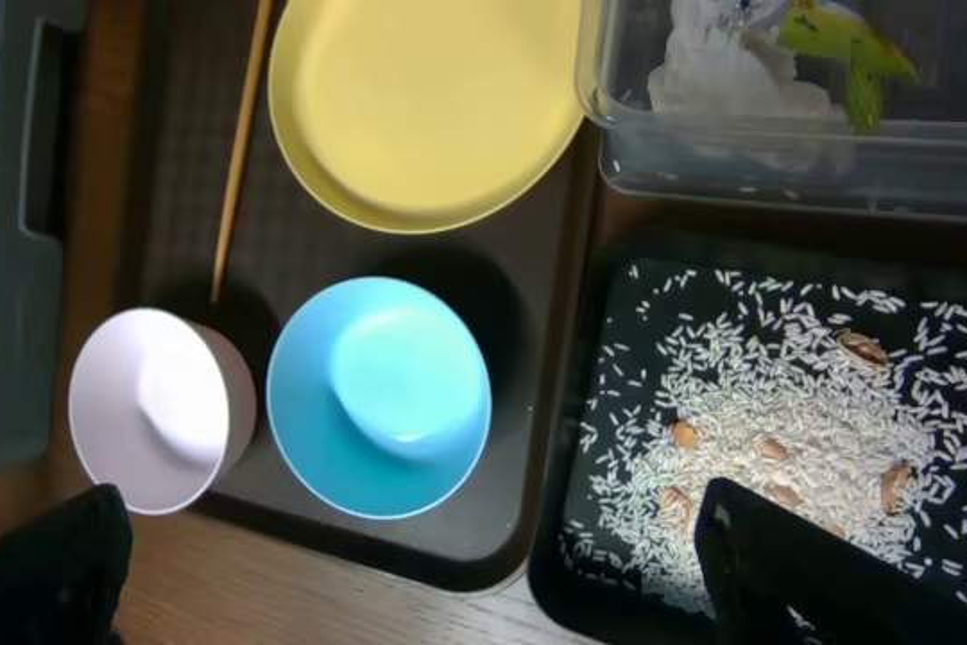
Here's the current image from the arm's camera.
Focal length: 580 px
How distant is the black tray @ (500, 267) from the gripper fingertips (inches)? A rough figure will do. 9 in
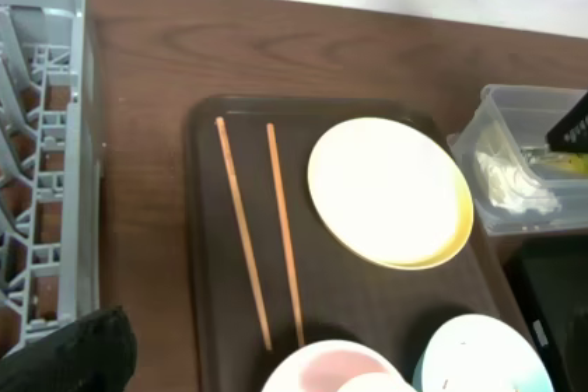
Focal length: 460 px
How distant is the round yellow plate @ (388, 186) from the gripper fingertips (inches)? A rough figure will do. 16 in
